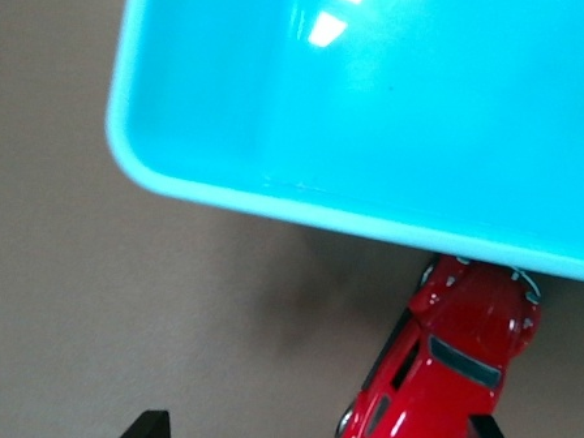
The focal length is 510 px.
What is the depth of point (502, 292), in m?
0.199
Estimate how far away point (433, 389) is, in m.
0.185
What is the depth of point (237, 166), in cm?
18.5
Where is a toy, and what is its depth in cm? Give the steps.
Location: (471, 317)
Edges: (382, 349), (491, 411)
Size in pixels = √((491 - 382)² + (411 - 349)²) = 125 px
Actual size ≈ 4.9 cm
Depth = focal length · actual size / size in pixels = 510 · 4.9 / 125 = 20.0 cm
